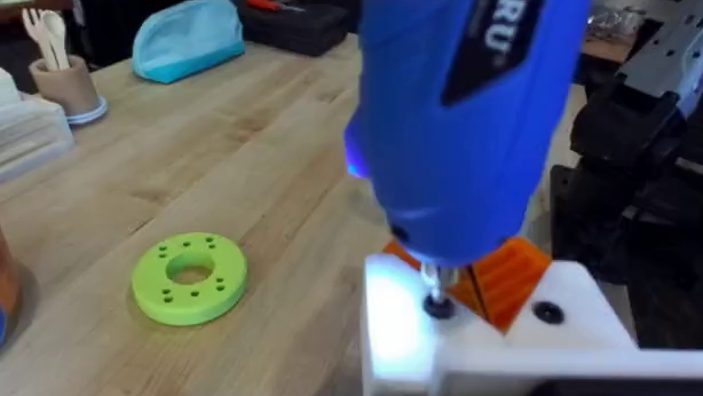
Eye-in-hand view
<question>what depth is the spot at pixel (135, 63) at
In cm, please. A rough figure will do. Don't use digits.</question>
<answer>Sixty-two centimetres</answer>
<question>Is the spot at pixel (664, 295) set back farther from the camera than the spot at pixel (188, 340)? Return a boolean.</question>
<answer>True</answer>
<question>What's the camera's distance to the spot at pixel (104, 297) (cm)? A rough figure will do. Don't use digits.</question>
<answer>Thirty-three centimetres</answer>
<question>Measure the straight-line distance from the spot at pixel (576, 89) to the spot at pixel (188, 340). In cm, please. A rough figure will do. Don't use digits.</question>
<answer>Eighty-four centimetres</answer>
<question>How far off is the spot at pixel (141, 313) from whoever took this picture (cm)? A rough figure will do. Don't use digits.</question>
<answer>Thirty-two centimetres</answer>
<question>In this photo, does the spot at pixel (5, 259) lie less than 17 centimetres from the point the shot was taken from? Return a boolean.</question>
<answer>False</answer>
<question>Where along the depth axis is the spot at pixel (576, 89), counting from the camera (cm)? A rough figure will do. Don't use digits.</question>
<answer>Eighty-four centimetres</answer>
